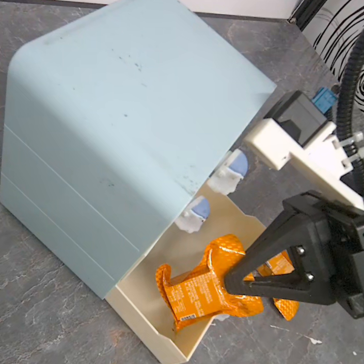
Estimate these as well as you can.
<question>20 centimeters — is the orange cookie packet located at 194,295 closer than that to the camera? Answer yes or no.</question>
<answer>No.</answer>
